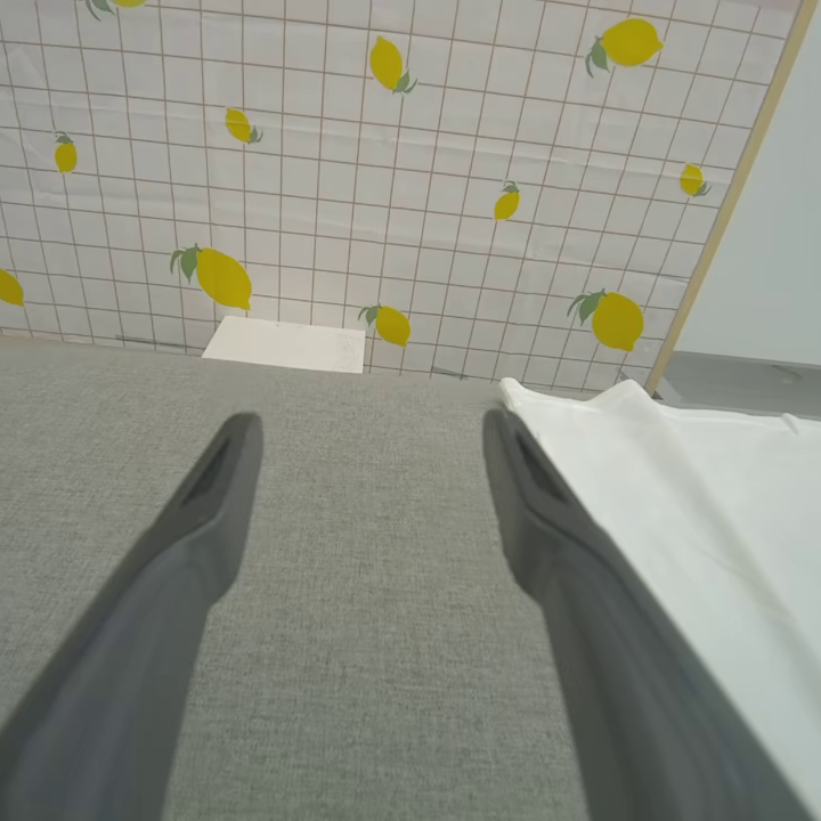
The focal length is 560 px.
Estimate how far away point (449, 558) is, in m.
0.225
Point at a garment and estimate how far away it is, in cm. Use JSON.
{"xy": [820, 547], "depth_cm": 24.4}
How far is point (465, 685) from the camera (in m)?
0.180
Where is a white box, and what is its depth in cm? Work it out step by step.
Location: (286, 343)
Edges: (212, 336), (364, 352)
Apparent span = sqrt((364 - 212)^2 + (352 - 336)^2) = 153 px
Actual span: about 22.3 cm
Distance = focal length * actual span / apparent span = 560 * 22.3 / 153 = 81.6 cm
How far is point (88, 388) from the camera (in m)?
0.327
